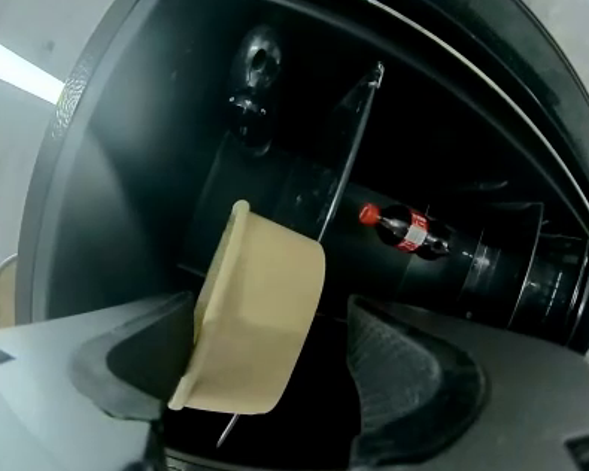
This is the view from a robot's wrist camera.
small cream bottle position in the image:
No small cream bottle visible
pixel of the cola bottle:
<416, 233>
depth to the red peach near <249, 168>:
Not in view
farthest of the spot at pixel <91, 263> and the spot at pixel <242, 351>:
The spot at pixel <91, 263>
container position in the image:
<254, 316>
